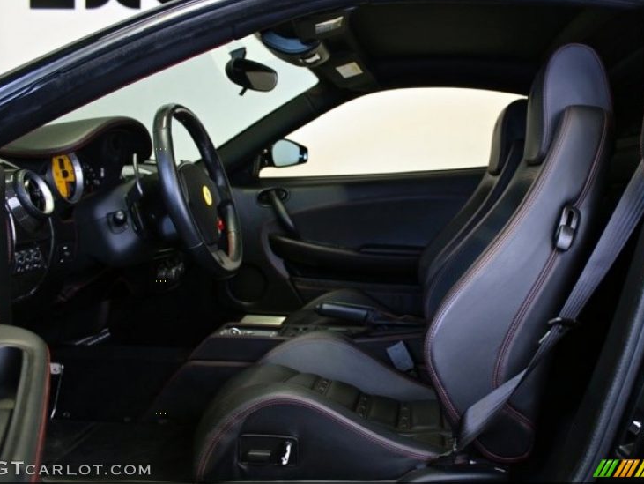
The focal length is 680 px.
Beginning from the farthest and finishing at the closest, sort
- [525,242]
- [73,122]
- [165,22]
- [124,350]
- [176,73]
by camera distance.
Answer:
[176,73]
[124,350]
[73,122]
[525,242]
[165,22]

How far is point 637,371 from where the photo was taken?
3.09 ft

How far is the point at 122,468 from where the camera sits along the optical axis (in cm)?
145

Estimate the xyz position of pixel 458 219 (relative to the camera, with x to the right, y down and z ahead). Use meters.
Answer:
(0.38, -0.06, 1.89)

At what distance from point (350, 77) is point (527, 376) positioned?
148 cm

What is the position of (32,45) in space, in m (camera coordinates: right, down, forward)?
(-1.09, -0.74, 2.56)

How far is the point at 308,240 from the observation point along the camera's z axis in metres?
2.49

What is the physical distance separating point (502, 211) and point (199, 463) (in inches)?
29.1

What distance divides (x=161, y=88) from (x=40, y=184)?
176 centimetres

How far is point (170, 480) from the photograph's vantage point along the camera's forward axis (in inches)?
48.7

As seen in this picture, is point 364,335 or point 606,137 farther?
point 364,335

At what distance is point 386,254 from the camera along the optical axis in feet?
7.92

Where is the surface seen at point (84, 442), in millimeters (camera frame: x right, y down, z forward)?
(-573, 482, 1647)

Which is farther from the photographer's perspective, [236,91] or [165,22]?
[236,91]

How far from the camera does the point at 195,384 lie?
1.75m

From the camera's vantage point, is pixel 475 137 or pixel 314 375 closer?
pixel 314 375

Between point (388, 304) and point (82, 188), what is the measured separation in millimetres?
1106

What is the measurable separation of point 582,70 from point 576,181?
0.81ft

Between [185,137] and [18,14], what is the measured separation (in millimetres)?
886

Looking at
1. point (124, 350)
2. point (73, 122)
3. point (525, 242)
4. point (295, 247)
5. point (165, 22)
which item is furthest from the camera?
point (295, 247)

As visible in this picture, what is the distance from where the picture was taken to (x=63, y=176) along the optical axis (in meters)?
1.57

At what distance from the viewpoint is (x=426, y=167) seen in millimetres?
2656

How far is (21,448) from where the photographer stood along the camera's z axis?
0.66 m
